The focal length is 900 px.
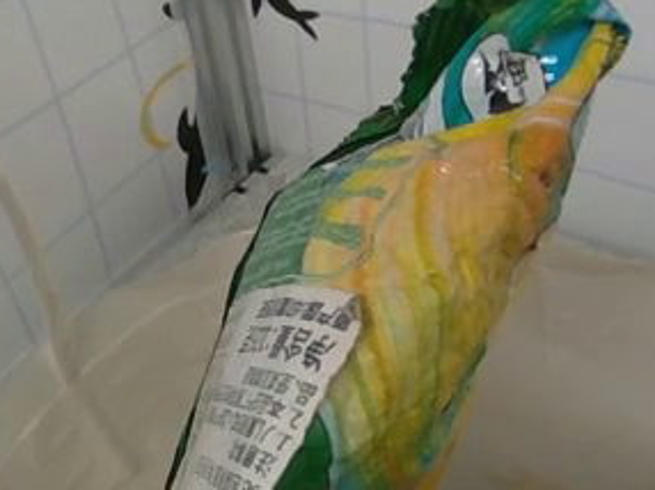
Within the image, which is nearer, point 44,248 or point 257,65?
point 44,248

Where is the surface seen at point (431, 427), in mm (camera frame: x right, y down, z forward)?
(10, 19, 93)

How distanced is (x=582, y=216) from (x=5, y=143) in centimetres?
38.5

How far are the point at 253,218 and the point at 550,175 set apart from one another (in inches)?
22.90

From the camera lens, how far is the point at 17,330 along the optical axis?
2.049 feet

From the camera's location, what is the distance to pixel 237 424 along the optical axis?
0.284ft

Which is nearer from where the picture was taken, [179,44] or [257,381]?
[257,381]

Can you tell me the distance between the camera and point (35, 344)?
644mm

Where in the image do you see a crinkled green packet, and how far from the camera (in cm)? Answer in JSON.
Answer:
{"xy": [379, 294], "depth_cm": 8.5}

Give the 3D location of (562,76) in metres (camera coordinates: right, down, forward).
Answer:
(0.022, -0.016, 0.092)

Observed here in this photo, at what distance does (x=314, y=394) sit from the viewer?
0.082 meters

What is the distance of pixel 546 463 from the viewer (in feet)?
0.869

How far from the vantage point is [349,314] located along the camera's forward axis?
0.275ft

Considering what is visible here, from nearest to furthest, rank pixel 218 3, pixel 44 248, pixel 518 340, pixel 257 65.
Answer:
1. pixel 518 340
2. pixel 44 248
3. pixel 218 3
4. pixel 257 65

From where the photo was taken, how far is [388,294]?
85 mm

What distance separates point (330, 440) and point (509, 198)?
0.093 feet

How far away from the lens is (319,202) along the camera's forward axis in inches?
3.77

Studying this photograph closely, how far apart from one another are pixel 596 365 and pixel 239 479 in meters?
0.167
